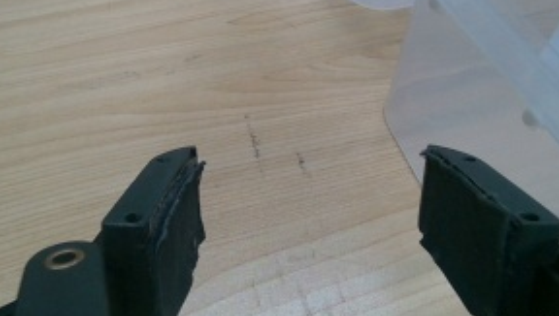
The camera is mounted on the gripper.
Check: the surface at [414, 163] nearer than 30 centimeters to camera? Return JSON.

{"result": true}

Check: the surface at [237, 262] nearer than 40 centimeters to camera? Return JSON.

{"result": true}

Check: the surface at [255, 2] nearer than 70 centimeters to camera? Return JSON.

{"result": true}

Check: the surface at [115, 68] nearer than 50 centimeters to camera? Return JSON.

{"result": true}

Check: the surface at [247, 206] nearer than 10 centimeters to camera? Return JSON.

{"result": false}

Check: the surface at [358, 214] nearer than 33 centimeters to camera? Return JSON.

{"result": true}

